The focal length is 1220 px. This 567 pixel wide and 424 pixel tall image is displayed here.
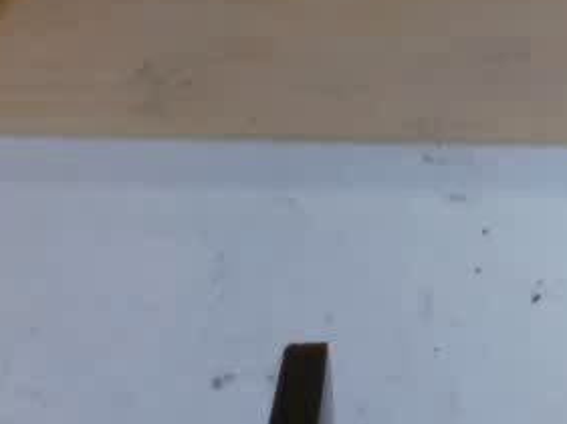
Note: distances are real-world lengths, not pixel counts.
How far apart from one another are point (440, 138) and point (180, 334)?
90 mm

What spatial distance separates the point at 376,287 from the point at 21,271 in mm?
102

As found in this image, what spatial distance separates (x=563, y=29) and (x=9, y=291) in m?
0.171

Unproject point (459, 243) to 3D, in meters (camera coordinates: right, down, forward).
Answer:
(0.047, 0.008, 0.324)

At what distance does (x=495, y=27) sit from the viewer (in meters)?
0.327

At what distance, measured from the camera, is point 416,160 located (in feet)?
1.079

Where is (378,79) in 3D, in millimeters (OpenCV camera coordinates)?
(26, -36, 334)

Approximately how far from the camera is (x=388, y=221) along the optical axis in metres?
0.329

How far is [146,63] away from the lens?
351 millimetres

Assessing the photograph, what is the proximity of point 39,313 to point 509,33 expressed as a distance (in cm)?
15.3

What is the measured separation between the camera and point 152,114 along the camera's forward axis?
34.9 cm

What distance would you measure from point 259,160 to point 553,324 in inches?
3.62

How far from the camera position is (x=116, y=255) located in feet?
1.139

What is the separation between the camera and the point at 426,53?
13.03 inches

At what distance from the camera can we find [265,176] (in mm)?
339

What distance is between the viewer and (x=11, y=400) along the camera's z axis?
0.350 metres

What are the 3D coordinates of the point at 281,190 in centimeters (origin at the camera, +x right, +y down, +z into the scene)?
(-0.1, -0.6, 33.7)

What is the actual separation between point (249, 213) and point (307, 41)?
0.166 ft
